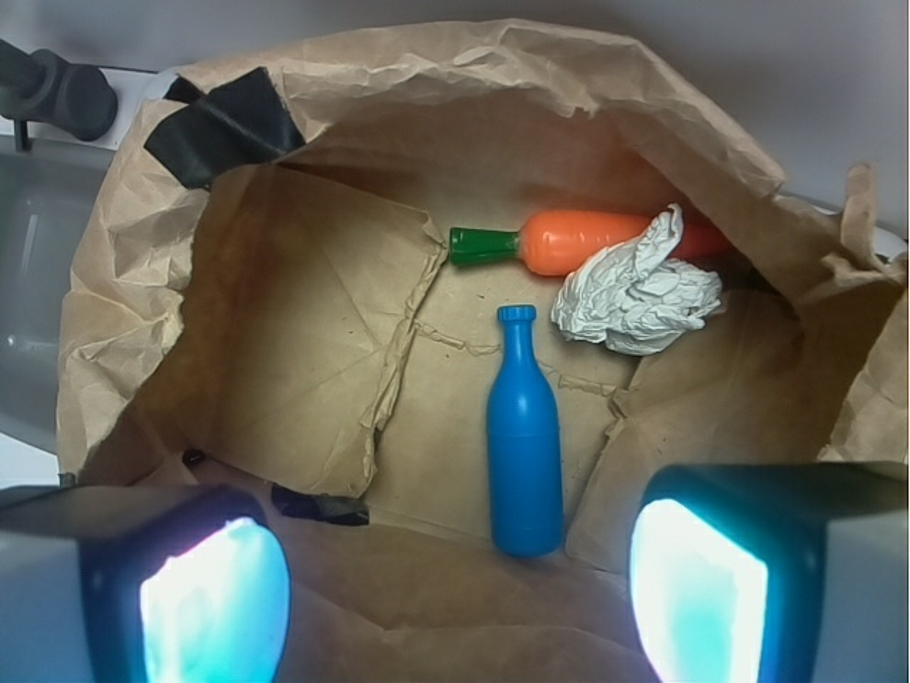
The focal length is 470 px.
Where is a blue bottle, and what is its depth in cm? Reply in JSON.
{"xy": [522, 420], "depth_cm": 20.6}
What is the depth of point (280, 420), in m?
0.235
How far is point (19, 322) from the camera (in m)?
0.335
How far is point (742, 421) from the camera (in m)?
0.211
